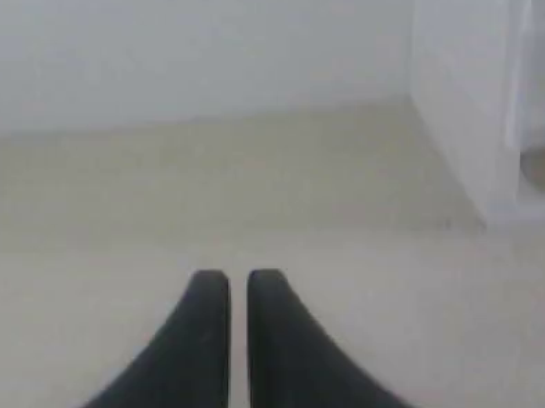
Compute the norm of the vector from point (161, 14) to point (415, 186). (Unit: centimeters) No need to be exact.
26 centimetres or so.
Order point (435, 187) and point (62, 89) by distance to the camera: which is closest?
It looks like point (435, 187) is nearer.
What distance is there between point (212, 98) and point (224, 31), in centimeters? No need to be exact.
My estimate is 7 centimetres.
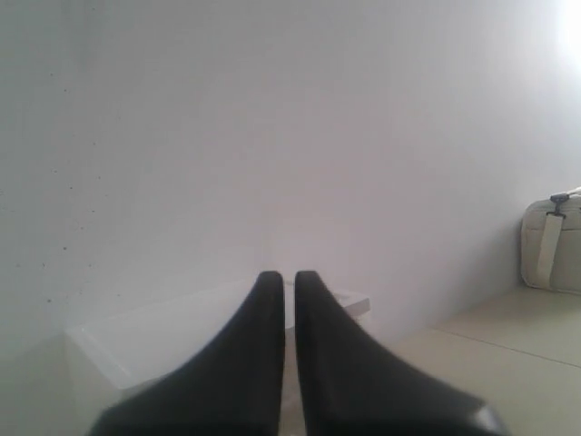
Compute the norm of the vector from point (197, 312) to point (529, 254). (Unit: centimeters) No need to be exact.
96 centimetres or so.
Order point (433, 271) and point (85, 56) by distance to the camera: which is closest?
It looks like point (85, 56) is nearer.
What distance is there between point (167, 281) and point (85, 56), in centimeters? No need to be exact.
My estimate is 32 centimetres.
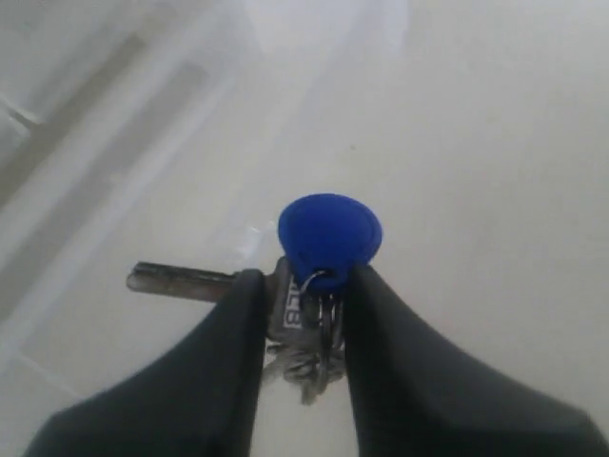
Compute the norm of the vector from point (234, 63) to point (186, 236). (Unit: centimeters) No need to be exact.
17 centimetres or so.
What distance is there between point (512, 52) and point (306, 168), in centimeters? No need to be exact.
My estimate is 19 centimetres.
